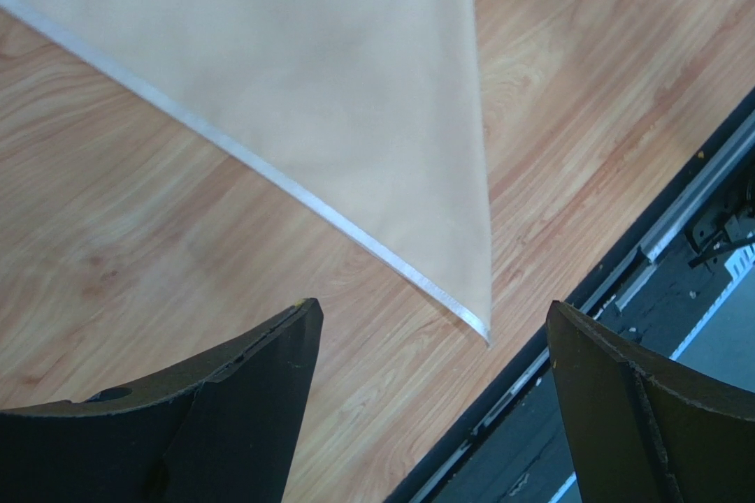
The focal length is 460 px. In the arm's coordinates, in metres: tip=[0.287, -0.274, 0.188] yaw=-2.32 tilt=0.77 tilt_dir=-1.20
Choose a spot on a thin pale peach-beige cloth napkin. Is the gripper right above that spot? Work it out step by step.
Thin pale peach-beige cloth napkin: pixel (325, 86)
Where the gripper would land: (334, 235)
Error right in the image ≈ -0.003 m
Error up in the image ≈ 0.096 m
Image right, in the arm's axes = (cos(yaw), sin(yaw)) = (cos(-2.32), sin(-2.32)) = (-0.681, -0.732)
Image up, in the arm's axes = (-sin(yaw), cos(yaw)) = (0.732, -0.681)
Move = error right × image right + error up × image up = -0.003 × (-0.681, -0.732) + 0.096 × (0.732, -0.681) = (0.072, -0.063) m
Target = tip + move = (0.287, -0.274) + (0.072, -0.063) = (0.359, -0.337) m
Length of the move = √(0.072² + (-0.063)²) = 0.096 m
Lined up (within 0.02 m)? 0.096 ≥ 0.02, so no
